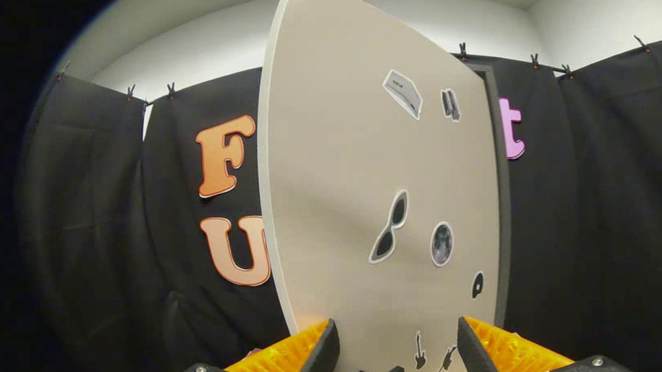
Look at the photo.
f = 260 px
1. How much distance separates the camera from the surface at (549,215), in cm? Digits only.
74.8
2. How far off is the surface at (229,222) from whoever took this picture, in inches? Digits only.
31.8
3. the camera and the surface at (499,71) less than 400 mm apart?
Nope
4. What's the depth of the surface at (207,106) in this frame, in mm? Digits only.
856
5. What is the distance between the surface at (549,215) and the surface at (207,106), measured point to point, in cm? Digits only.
136.2
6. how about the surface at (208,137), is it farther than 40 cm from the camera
Yep
